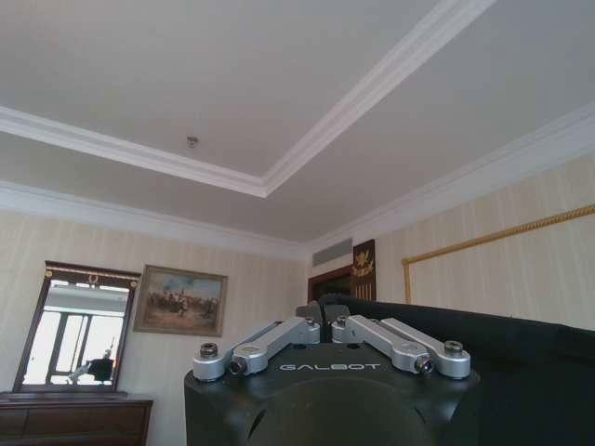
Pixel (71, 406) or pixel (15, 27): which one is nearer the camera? pixel (15, 27)
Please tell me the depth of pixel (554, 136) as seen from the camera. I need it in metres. 2.08 m
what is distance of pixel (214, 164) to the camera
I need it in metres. 2.89 m
